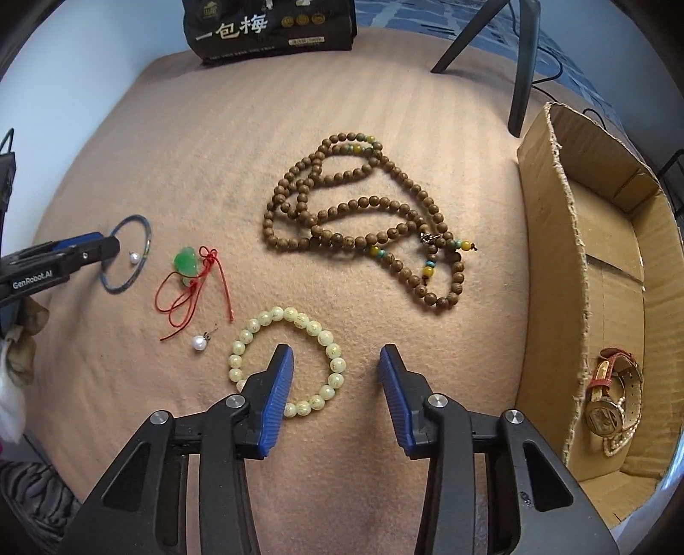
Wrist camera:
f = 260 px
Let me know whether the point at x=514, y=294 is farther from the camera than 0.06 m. yes
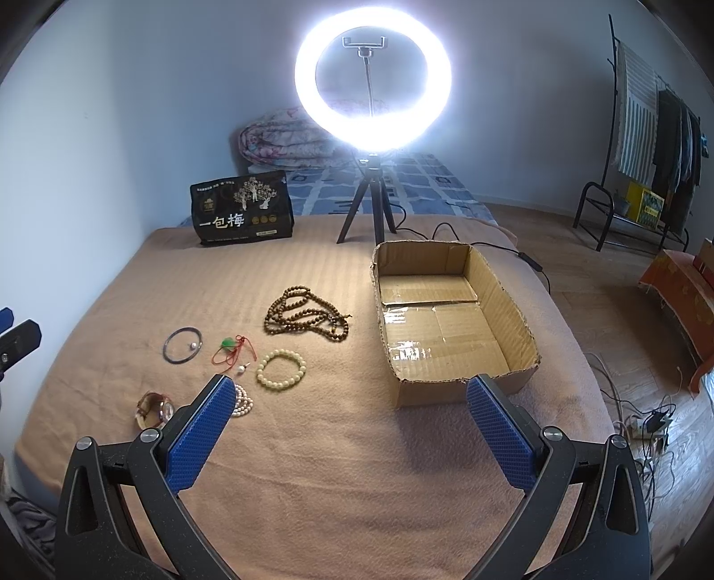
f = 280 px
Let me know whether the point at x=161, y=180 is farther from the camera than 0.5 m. yes
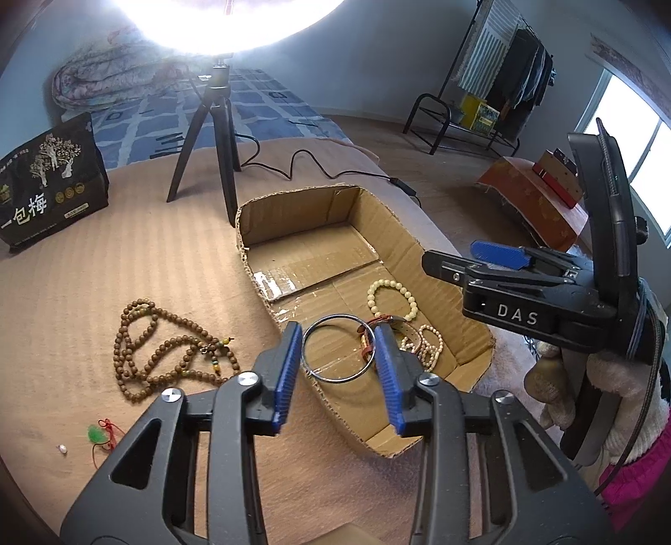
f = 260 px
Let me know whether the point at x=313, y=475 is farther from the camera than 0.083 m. yes
